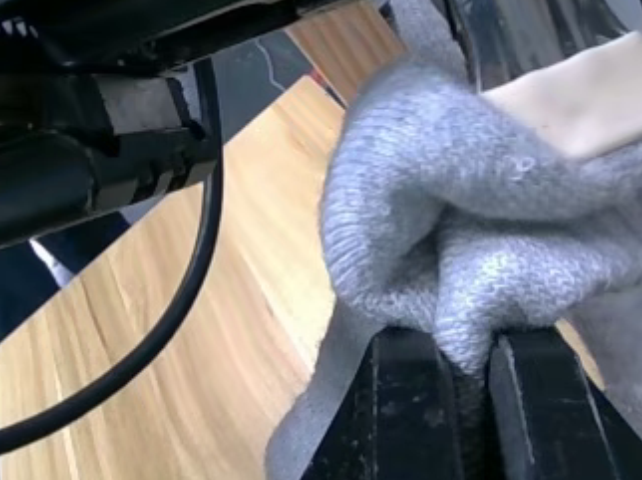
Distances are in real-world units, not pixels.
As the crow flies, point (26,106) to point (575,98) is 5.8 centimetres.
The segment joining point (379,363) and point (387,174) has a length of 1.9 centimetres.
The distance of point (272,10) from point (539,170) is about 3.4 centimetres.
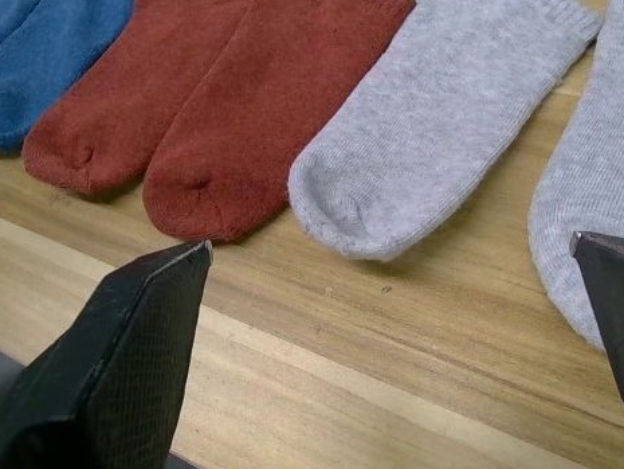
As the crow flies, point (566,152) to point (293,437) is 14.1 centimetres.
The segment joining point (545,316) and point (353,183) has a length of 8.6 centimetres.
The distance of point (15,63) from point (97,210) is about 13.2 centimetres.
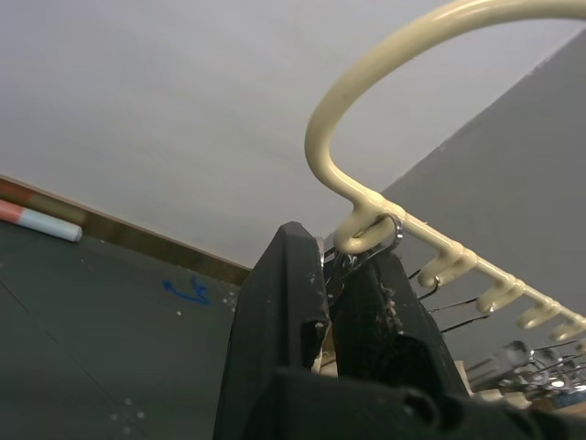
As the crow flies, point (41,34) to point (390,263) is 73.4 centimetres.
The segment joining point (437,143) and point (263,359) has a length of 99.9 centimetres.
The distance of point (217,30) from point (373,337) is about 68.0 centimetres.
